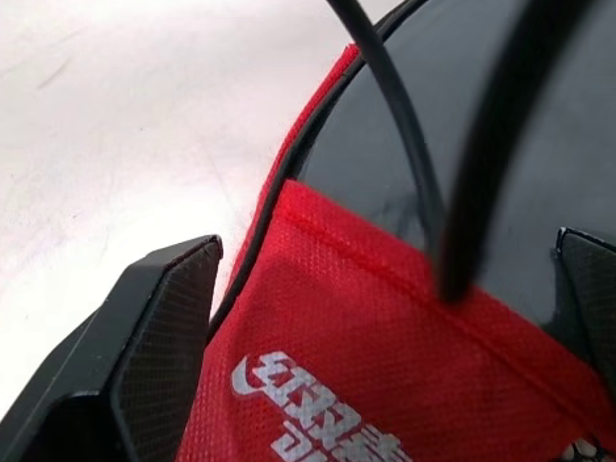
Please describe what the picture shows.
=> The picture shows a close view of a red and black fabric item with pale printed characters and black cord-like strips above it, resting on a pale surface between the black fingers of a gripper.
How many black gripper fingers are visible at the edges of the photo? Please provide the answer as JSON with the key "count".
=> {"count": 2}
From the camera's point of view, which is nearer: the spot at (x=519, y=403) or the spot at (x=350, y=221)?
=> spot at (x=519, y=403)
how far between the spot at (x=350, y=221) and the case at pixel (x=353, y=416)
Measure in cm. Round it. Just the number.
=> 4
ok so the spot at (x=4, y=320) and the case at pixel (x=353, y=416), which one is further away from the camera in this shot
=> spot at (x=4, y=320)
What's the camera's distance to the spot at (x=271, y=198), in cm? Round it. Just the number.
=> 14
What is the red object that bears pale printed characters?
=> A fabric pouch or case
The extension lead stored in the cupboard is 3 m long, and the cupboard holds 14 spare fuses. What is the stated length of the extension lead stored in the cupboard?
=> 3 m
